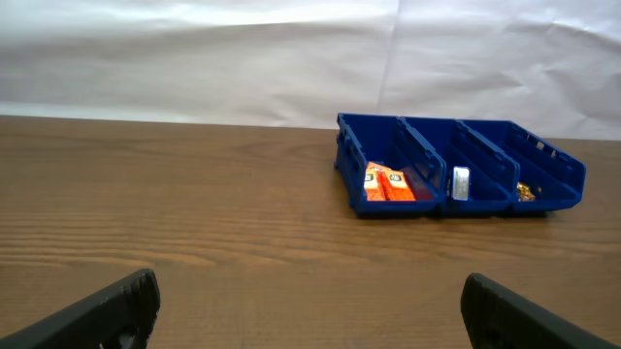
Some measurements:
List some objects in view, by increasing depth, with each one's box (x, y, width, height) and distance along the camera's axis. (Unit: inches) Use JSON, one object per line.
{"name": "orange snack packet", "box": [364, 168, 22, 33], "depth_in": 15.8}
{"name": "blue plastic bin", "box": [405, 117, 113, 96], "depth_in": 16.1}
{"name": "orange snack packet", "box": [379, 170, 37, 31], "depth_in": 16.2}
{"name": "blue plastic bin", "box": [464, 120, 122, 92], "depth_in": 16.6}
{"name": "gold wrapped candy", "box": [517, 182, 19, 20], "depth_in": 18.0}
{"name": "blue plastic bin", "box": [335, 113, 110, 102], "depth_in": 19.4}

